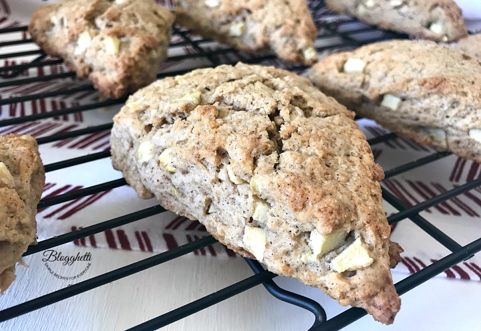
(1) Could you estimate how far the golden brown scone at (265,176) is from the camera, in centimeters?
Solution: I'd estimate 18.3 centimeters.
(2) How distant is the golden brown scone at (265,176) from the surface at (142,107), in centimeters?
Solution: Just about 5.3 centimeters.
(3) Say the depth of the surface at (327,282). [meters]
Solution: That's 0.178 meters.
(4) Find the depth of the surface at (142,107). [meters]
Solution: It's 0.214 meters away.
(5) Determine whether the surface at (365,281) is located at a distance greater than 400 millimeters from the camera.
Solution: No
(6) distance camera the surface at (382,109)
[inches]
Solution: The depth is 9.5 inches.
